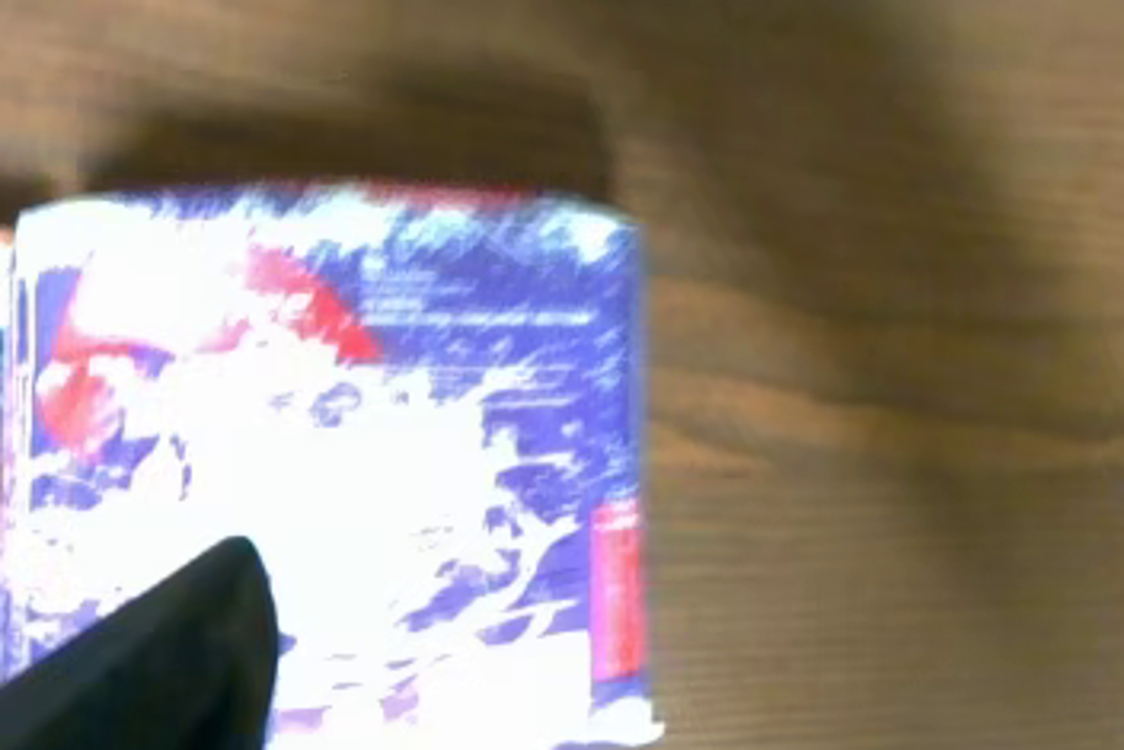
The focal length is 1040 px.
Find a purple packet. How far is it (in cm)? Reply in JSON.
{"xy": [324, 365], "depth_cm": 19.7}
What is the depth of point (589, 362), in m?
0.218
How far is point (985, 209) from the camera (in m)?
0.336
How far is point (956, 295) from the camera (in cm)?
32.9
